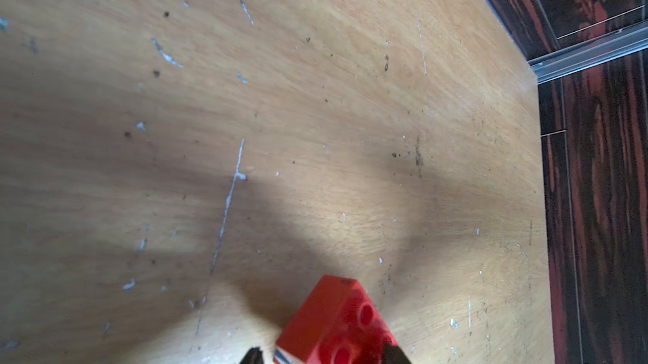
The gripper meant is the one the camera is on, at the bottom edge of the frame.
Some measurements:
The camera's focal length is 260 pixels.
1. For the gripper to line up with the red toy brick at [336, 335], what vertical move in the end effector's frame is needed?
up 7 millimeters
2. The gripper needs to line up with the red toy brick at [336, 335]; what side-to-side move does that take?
right 7 millimeters
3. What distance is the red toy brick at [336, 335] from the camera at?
96 millimeters
